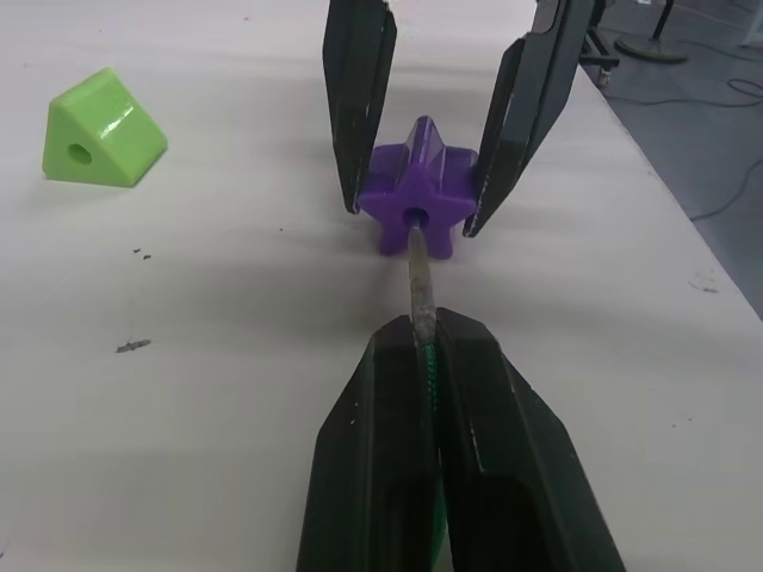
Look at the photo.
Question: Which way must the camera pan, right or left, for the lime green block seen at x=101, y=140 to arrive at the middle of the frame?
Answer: Left

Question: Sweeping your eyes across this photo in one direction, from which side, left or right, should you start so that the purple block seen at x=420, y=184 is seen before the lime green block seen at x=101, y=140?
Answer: Right

